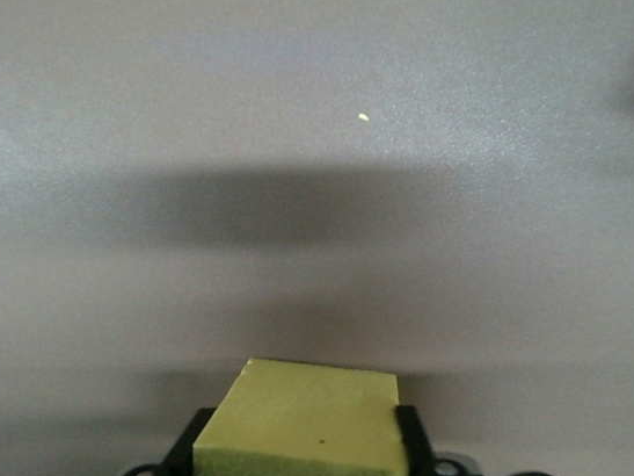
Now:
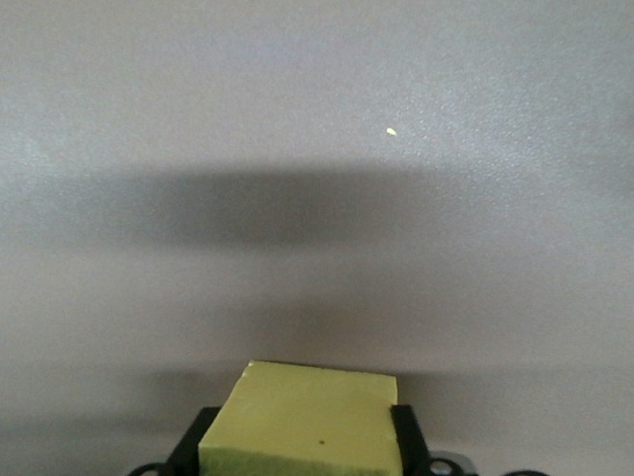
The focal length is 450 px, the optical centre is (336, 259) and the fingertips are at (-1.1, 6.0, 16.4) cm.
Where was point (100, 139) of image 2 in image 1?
[96, 140]
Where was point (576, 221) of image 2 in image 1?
[552, 205]
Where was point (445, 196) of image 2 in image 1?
[419, 182]
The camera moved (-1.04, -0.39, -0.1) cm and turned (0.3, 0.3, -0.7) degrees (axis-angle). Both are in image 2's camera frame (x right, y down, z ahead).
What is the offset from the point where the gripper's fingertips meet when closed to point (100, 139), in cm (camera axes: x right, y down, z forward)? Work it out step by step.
Match in image 1: (96, 140)
Lens distortion: small
With the camera's turn undone = (96, 140) rotated by (-0.3, -0.3, 0.7) degrees = (95, 139)
Disparity in x = 95 - 100 = -5 px, too small to triangulate
Depth by eye ≈ 17.1 cm
Right of the camera = (x - centre x) * depth / focal length = (100 - 336) * 17.1 / 450 = -9.0 cm
Down from the camera = (y - centre y) * depth / focal length = (139 - 259) * 17.1 / 450 = -4.6 cm
From the fingertips = (right, down, depth) - fingertips = (-9.0, -4.6, 17.1) - (-1.1, 6.0, 16.4) = (-7.9, -10.6, 0.7) cm
If I closed now, would that point be between the fingertips? no
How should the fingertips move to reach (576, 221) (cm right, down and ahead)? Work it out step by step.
Match in image 1: (552, 205)
Lens distortion: small
With the camera's turn undone = (552, 205) rotated by (-0.3, -0.3, 0.7) degrees = (550, 210)
Disparity in x = 550 - 576 = -26 px
Pixels from centre = 550 - 336 = 214 px
Depth = (focal length * move right - pixels from centre * move ahead) / disparity = (450 * (-1.04) - 214 * (-0.1)) / (-26) = (-468 - (-21.4)) / (-26) = -446.6 / (-26) = 17.2 cm
Right of the camera = (x - centre x) * depth / focal length = (576 - 336) * 17.2 / 450 = 9.2 cm
Down from the camera = (y - centre y) * depth / focal length = (221 - 259) * 17.2 / 450 = -1.5 cm
From the fingertips = (right, down, depth) - fingertips = (9.2, -1.5, 17.2) - (-1.1, 6.0, 16.4) = (10.3, -7.5, 0.8) cm
If I closed now, would that point be between the fingertips? no
